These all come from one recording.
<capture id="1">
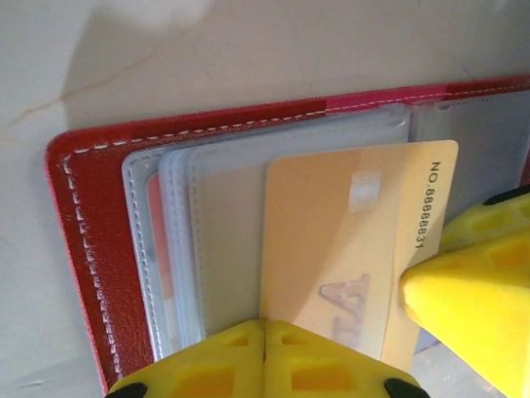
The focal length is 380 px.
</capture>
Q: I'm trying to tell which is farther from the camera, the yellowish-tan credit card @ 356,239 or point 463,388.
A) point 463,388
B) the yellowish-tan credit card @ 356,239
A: A) point 463,388
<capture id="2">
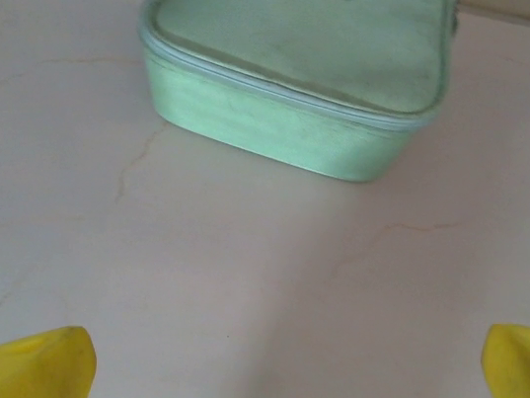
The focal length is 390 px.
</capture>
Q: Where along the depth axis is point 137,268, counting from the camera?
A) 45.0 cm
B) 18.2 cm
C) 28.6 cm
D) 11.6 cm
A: C) 28.6 cm
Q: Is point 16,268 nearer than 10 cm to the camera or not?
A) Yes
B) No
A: B) No
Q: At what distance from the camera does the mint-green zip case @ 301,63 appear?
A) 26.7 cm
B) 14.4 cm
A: A) 26.7 cm
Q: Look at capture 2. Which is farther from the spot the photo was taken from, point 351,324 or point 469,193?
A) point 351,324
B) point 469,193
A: B) point 469,193
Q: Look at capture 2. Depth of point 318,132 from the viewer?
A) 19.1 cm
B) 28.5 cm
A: B) 28.5 cm
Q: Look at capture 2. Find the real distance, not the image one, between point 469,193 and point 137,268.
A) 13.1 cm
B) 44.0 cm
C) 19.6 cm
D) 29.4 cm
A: D) 29.4 cm
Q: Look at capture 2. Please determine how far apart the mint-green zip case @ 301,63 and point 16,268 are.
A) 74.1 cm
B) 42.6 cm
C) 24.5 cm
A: C) 24.5 cm
